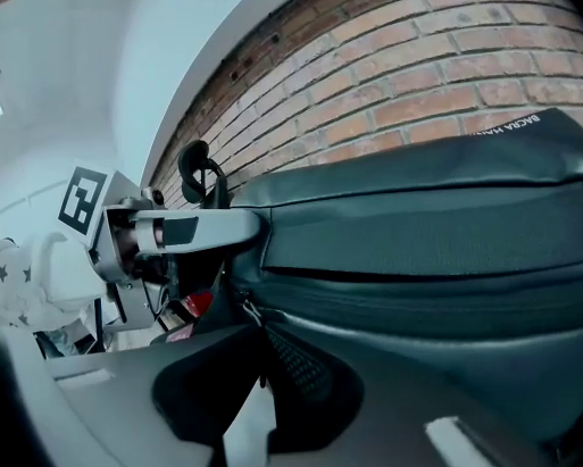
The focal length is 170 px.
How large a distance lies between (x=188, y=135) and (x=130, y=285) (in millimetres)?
920

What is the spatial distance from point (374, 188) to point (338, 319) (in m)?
0.08

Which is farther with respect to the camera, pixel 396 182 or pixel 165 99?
pixel 165 99

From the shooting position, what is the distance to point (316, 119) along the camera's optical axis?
1.317ft

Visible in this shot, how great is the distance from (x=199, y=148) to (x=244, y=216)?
18.40 inches

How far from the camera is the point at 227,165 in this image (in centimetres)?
64.4

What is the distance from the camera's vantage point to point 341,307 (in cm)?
10.8

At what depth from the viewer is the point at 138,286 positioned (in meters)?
0.11

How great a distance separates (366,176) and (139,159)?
1.48 metres

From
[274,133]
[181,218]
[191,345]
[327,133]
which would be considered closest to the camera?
[191,345]

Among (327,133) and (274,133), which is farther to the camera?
(274,133)

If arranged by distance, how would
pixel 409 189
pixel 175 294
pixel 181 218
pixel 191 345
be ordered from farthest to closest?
pixel 175 294, pixel 181 218, pixel 409 189, pixel 191 345

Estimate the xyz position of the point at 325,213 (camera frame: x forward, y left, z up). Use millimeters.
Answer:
(108, -22, 13)

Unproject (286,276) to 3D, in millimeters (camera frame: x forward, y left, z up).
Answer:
(126, 3, -32)

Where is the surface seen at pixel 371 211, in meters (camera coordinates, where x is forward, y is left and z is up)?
(0.091, -0.044, 0.012)

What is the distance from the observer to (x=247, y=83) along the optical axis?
1.476ft

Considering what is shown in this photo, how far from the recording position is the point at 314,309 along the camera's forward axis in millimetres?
111

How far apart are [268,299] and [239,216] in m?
0.07

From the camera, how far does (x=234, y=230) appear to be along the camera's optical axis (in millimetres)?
127

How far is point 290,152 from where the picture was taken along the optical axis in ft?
1.57

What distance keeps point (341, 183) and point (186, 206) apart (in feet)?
3.83

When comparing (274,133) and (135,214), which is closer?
(135,214)

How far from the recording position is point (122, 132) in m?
0.88
